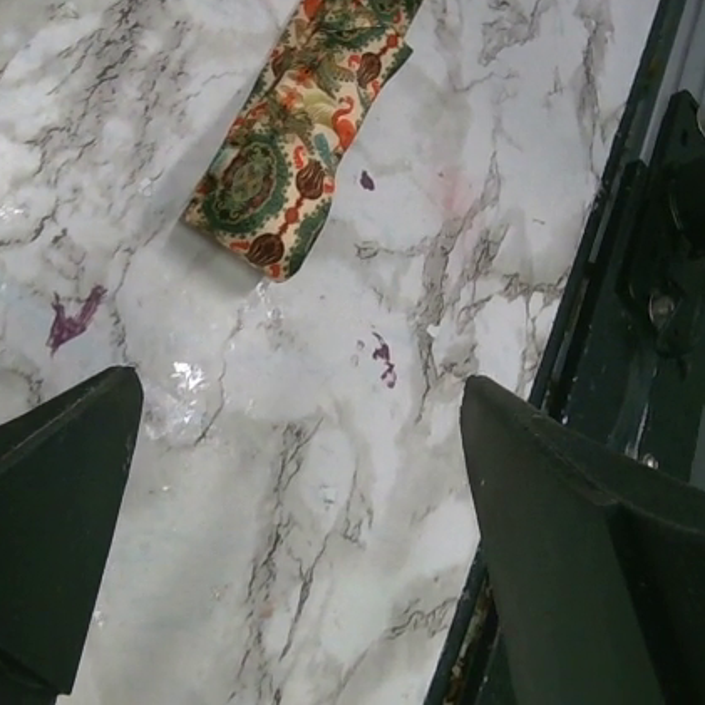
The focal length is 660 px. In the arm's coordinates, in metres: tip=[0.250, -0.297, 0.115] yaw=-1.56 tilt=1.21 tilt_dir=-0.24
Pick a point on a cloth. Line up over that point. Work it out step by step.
Cloth: at (262, 198)
Spot straight below the gripper: (150, 424)
Offset right in the image ≈ 0.024 m
Offset up in the image ≈ 0.079 m
Image right, in the arm's axes = (cos(yaw), sin(yaw)) = (cos(-1.56), sin(-1.56)) = (0.011, -1.000)
Image up, in the arm's axes = (-sin(yaw), cos(yaw)) = (1.000, 0.011)
Move = offset right * image right + offset up * image up = 0.024 * (0.011, -1.000) + 0.079 * (1.000, 0.011) = (0.079, -0.023) m
New position = tip + move = (0.250, -0.297) + (0.079, -0.023) = (0.329, -0.320) m
Distance to move = sqrt(0.079^2 + (-0.023)^2) = 0.082 m
Lined up to begin with (within 0.02 m)? 0.082 >= 0.02, so no
